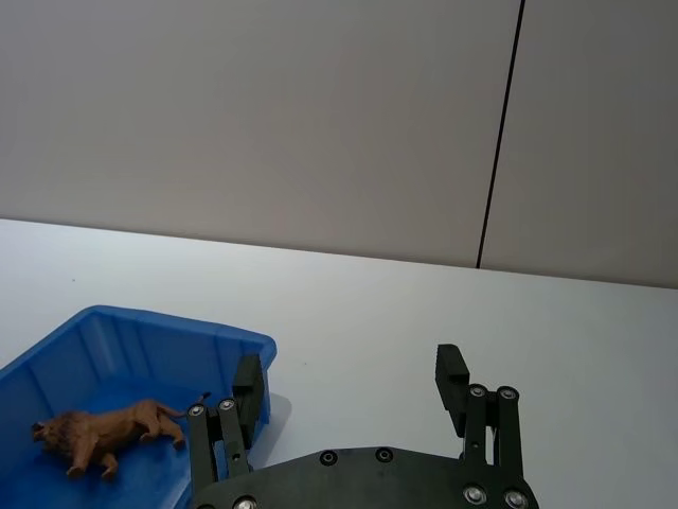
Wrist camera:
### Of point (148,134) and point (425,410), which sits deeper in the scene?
Point (148,134) is farther.

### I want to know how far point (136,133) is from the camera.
That's 57.1 cm.

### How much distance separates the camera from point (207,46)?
Roughly 49.7 cm.

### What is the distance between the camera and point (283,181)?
56.2 cm from the camera.

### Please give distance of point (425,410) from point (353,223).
That's roughly 28.3 cm.

